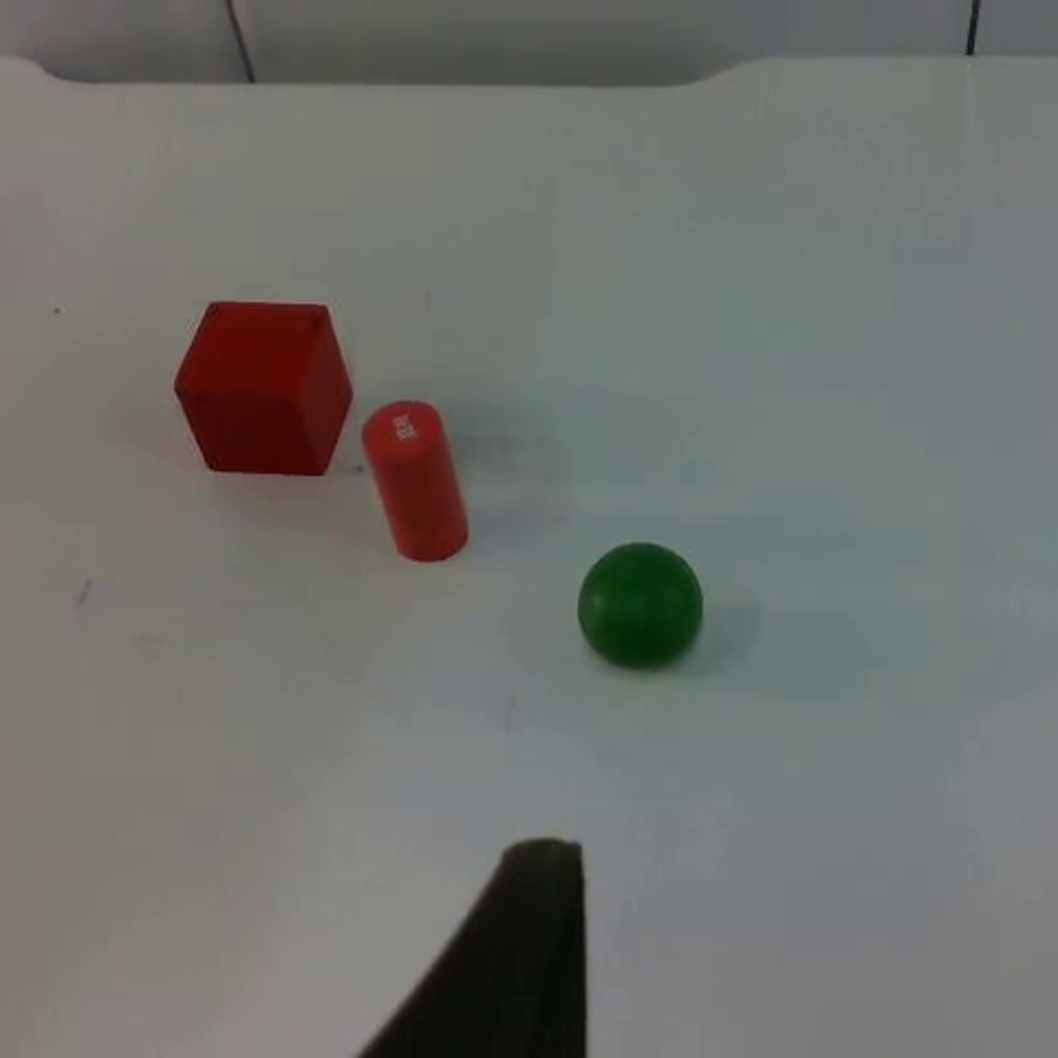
the cylinder width estimate: 3 cm
distance between the cylinder seen at (415, 477) and the cube seen at (261, 384): 8 cm
the green ball breadth: 4 cm
